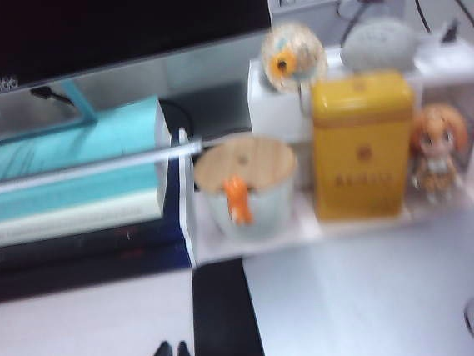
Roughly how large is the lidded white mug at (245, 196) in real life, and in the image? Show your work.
True span ≈ 11.2 cm
Opposite edges: (245, 136), (245, 238)
Span in the image = 238 − 136 = 102 px
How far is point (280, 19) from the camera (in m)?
0.52
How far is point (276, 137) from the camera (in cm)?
41.8
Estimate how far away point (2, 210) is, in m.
0.38
